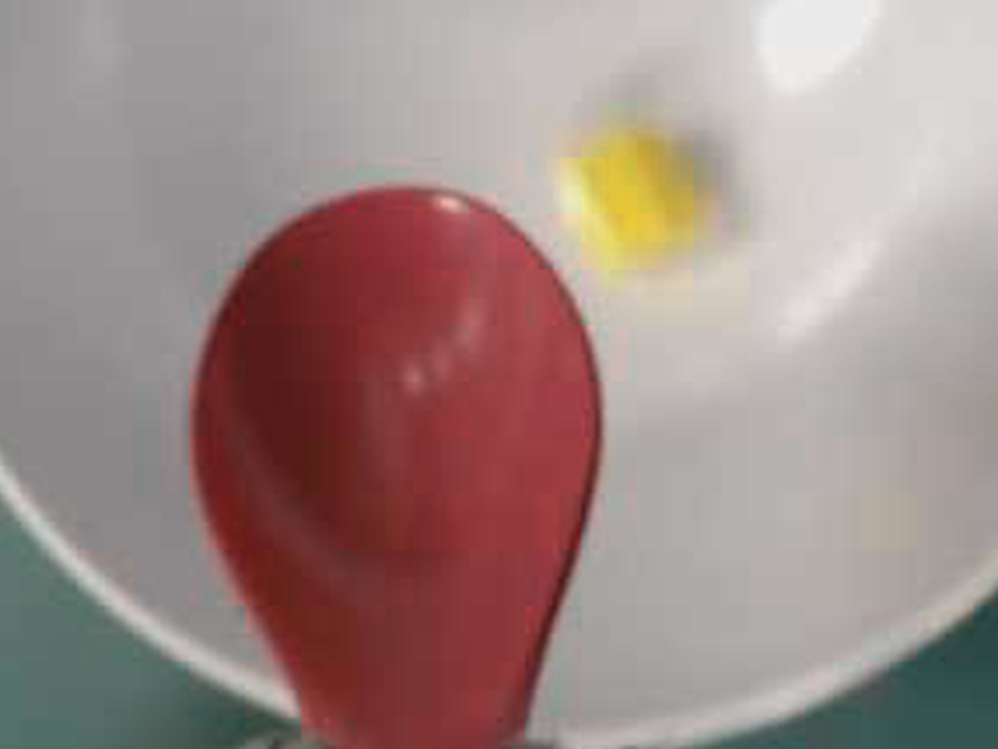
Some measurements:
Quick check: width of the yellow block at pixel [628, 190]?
17 mm
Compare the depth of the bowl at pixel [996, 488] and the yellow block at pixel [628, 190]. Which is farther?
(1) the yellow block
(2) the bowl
1
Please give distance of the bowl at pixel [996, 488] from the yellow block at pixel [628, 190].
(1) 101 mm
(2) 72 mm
2
